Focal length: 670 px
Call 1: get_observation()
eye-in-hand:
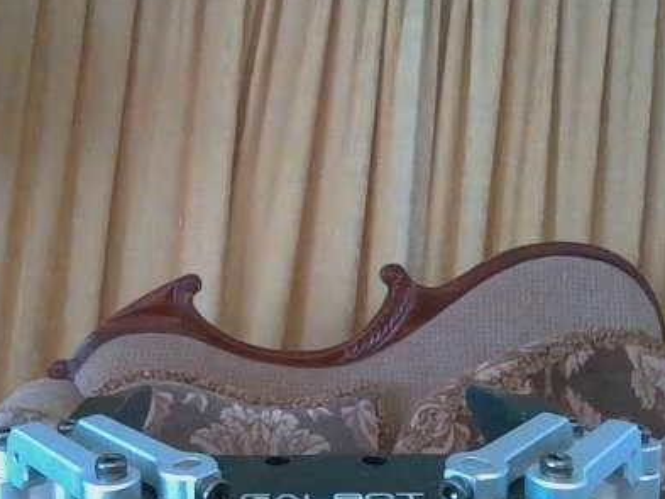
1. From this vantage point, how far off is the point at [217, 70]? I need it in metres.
2.27 m
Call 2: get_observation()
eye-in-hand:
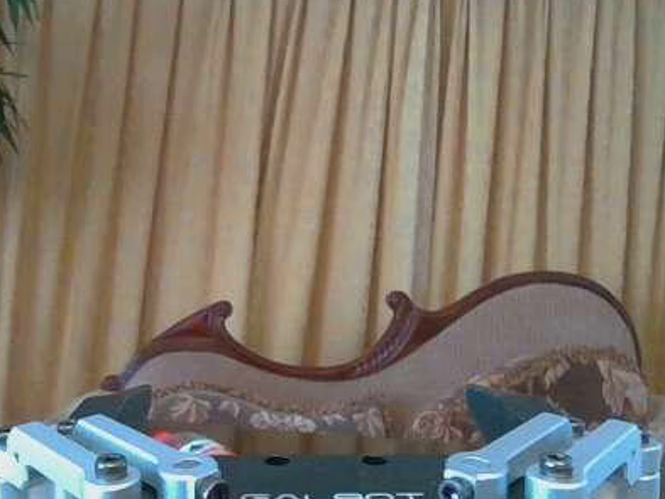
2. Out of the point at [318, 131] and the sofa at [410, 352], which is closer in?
the sofa at [410, 352]
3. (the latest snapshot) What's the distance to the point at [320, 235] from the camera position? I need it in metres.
2.67 m
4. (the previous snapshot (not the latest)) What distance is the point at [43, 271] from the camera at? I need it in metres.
2.21 m
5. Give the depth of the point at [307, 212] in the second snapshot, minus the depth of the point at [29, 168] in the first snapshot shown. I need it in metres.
0.46 m
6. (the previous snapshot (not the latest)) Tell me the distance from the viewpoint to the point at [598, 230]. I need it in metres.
2.54 m
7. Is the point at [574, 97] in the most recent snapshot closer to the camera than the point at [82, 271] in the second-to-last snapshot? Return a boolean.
false
